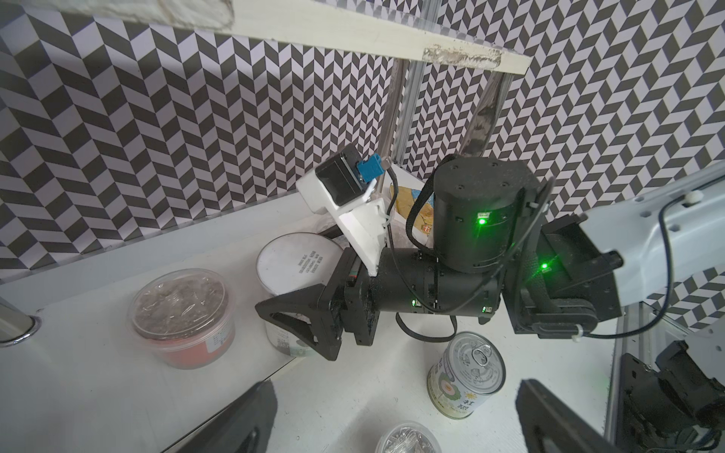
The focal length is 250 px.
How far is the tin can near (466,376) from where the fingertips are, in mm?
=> 240 mm
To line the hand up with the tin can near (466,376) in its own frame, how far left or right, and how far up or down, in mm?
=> 95 mm to the right, 174 mm down
